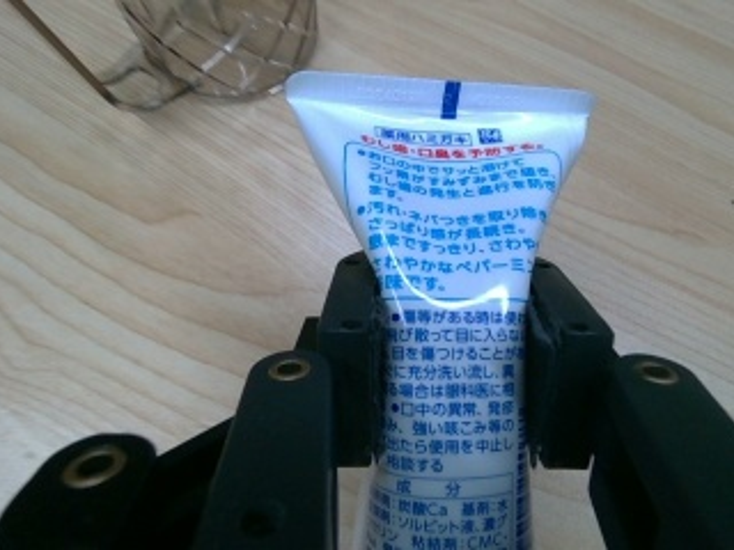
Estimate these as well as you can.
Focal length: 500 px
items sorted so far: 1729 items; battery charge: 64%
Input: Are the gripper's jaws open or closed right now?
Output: Closed around the tube
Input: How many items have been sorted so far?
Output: 1729 items
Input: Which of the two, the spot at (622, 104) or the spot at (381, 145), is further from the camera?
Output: spot at (622, 104)
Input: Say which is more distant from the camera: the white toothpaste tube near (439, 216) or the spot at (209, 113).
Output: spot at (209, 113)
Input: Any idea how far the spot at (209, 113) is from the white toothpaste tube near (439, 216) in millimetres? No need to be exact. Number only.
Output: 150
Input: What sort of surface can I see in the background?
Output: Light wood-grain surface
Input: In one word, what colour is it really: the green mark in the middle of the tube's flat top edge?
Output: Blue
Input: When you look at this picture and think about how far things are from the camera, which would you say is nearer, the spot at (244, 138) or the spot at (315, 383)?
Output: spot at (315, 383)
